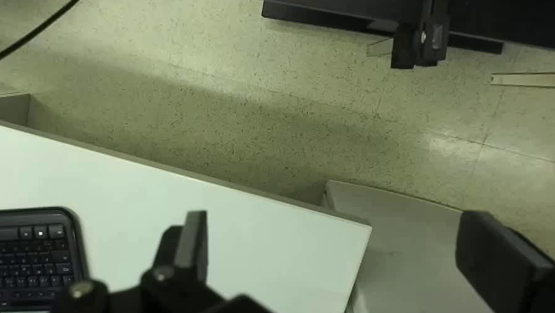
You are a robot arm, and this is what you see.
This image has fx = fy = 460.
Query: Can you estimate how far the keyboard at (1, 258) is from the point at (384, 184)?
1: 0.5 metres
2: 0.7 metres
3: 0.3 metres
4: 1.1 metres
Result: 4
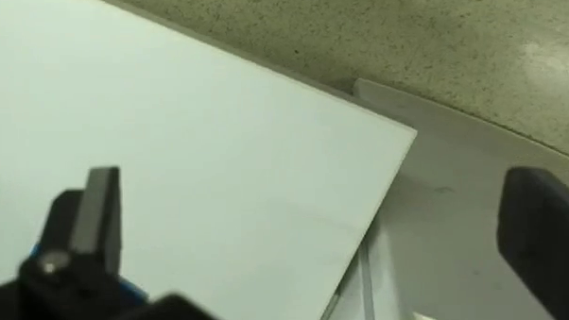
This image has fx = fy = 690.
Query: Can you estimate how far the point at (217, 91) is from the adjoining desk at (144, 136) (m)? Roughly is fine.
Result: 0.1 metres
